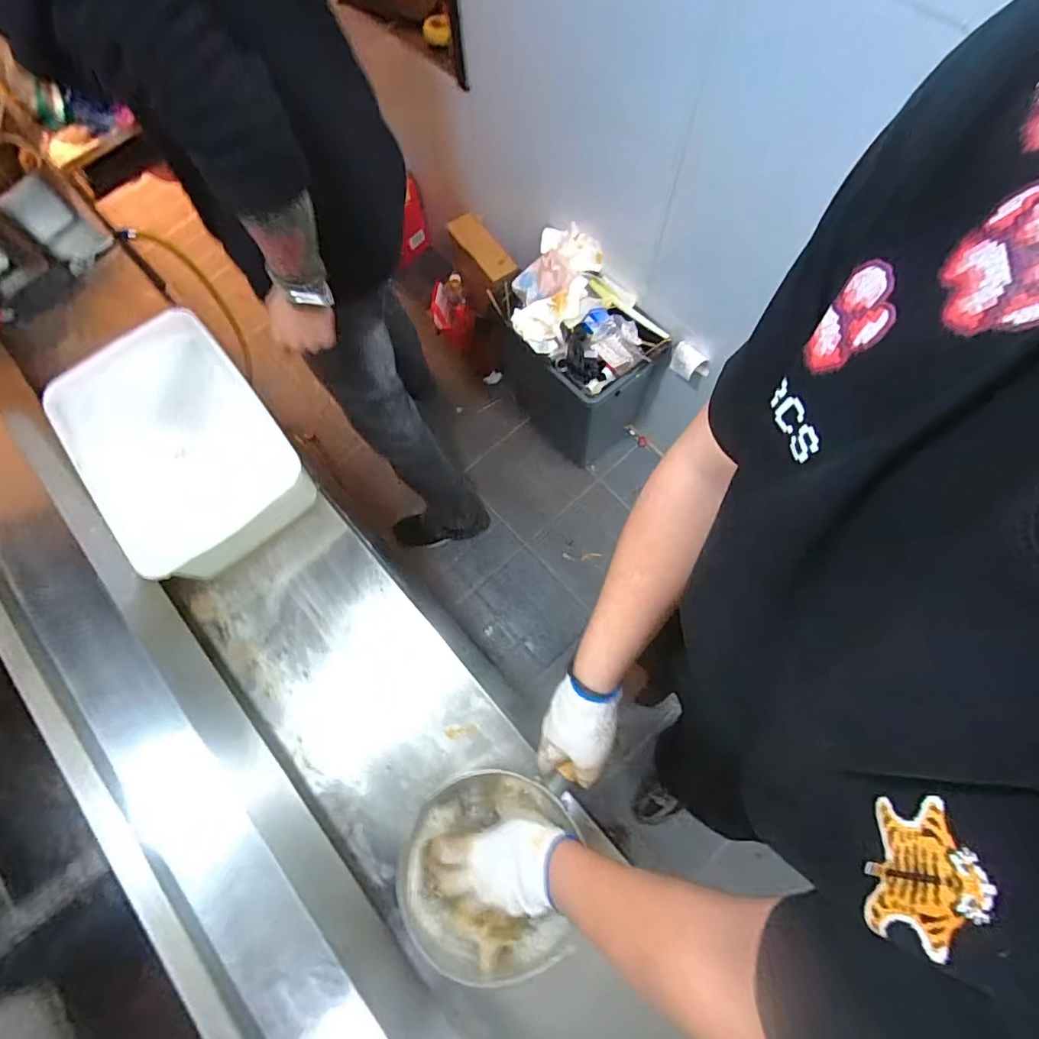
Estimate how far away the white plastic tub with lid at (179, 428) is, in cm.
74.8
